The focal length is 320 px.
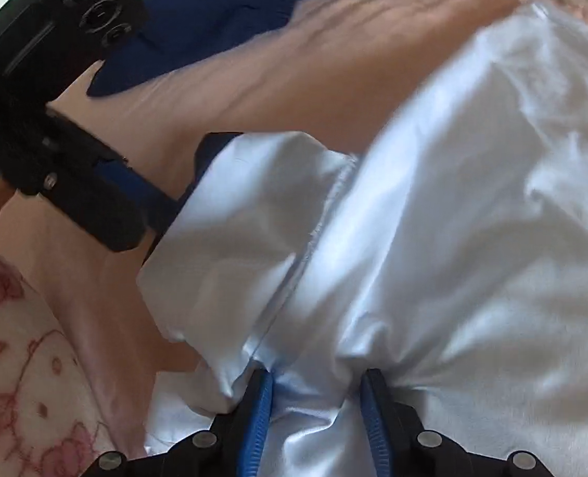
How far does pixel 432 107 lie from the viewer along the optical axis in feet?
0.47

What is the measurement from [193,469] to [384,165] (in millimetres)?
127

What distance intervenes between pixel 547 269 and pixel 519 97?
112 mm

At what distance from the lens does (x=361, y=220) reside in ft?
0.41

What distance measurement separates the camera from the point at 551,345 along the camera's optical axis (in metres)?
0.10

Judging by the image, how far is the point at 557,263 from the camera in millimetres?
106

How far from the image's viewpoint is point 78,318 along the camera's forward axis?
0.17 metres

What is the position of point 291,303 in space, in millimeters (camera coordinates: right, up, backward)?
(-1, -23, -112)

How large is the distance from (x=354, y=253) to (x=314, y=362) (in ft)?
0.14

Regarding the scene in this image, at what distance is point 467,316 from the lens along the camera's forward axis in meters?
0.11

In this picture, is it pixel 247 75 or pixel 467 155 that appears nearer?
pixel 467 155

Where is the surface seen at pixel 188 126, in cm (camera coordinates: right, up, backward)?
(-7.2, 7.9, -20.4)

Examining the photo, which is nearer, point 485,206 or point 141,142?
point 485,206

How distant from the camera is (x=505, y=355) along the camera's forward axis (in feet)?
0.33

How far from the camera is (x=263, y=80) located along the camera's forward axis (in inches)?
7.93

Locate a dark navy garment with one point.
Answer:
(225,1)

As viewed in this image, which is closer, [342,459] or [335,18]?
[342,459]

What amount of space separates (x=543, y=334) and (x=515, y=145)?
3.81 inches

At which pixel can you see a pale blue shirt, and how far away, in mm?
(500, 273), 111 mm
